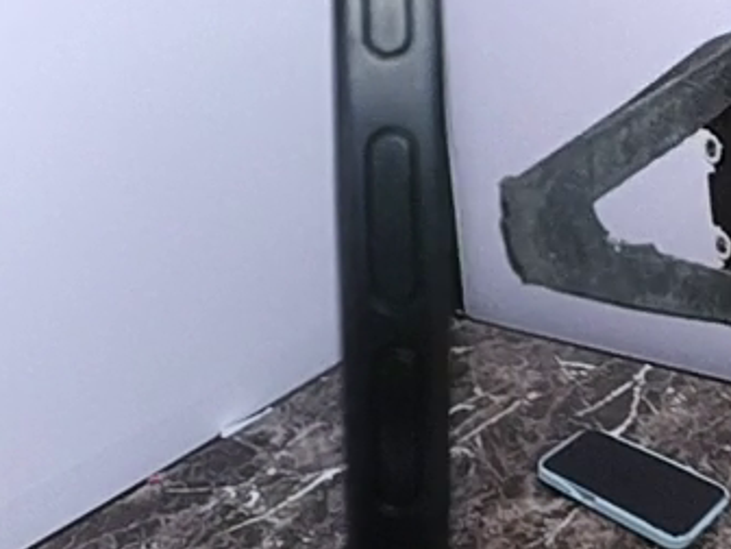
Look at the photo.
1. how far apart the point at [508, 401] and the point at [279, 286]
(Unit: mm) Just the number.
267
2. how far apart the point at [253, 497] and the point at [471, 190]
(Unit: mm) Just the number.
479
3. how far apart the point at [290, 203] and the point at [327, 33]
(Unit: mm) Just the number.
190
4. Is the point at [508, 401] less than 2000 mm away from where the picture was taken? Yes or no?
Yes
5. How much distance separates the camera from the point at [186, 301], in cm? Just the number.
71.0
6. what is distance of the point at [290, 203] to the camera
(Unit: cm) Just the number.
78.8
